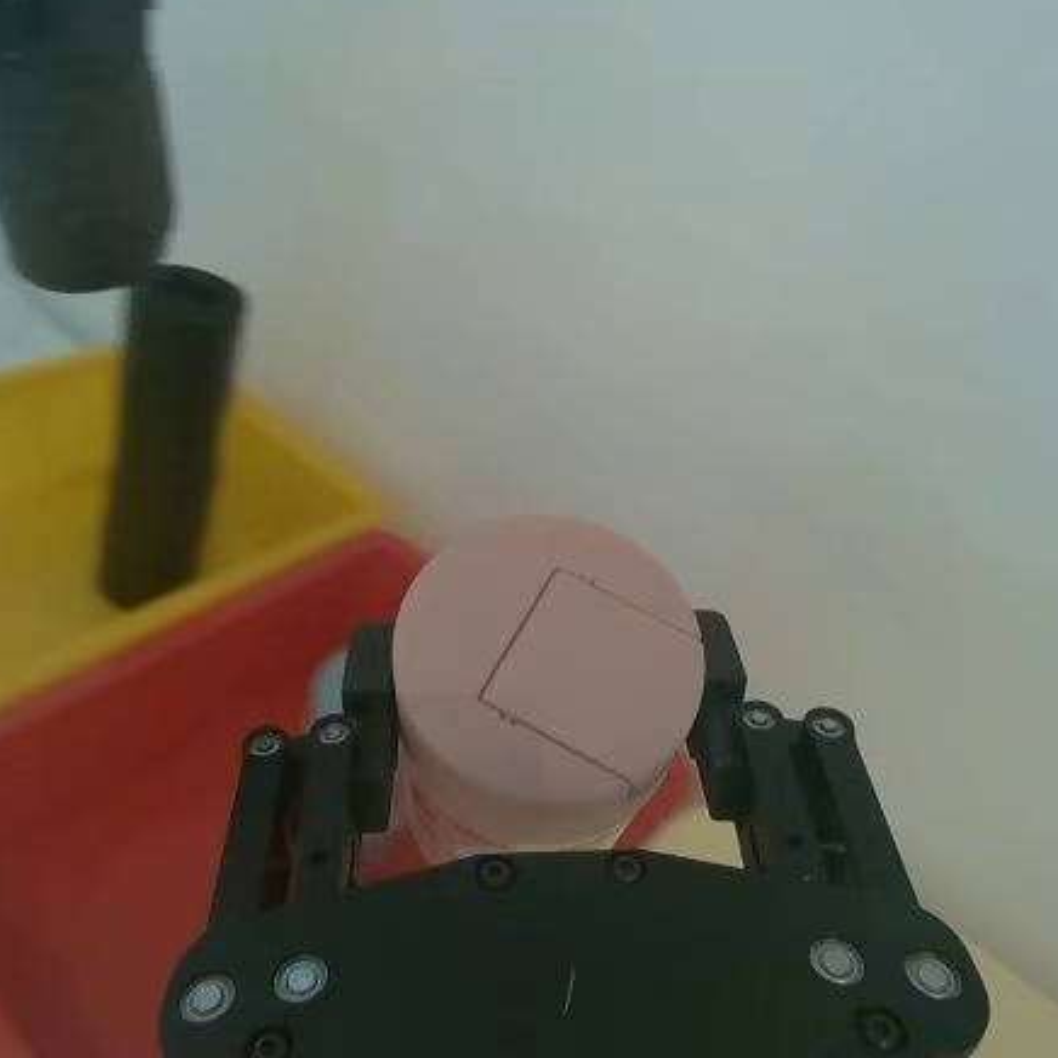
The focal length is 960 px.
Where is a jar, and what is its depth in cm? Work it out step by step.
Location: (542, 683)
Opposite edges: (396, 683), (696, 701)
Apparent span = sqrt((696 - 396)**2 + (701 - 683)**2) = 301 px
True span ~ 4.8 cm
Distance from the camera = focal length * true span / apparent span = 960 * 4.8 / 301 = 15.3 cm
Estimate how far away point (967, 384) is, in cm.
30.5
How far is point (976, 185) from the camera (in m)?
0.29
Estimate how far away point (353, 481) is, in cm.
46.0
